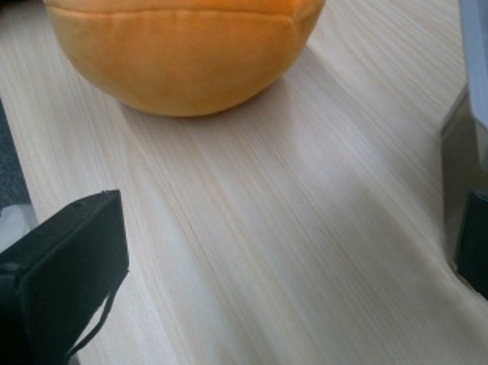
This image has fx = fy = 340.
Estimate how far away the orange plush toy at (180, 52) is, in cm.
18.2
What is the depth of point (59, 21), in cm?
16.6
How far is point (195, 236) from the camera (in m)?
0.20
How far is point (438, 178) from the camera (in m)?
0.22
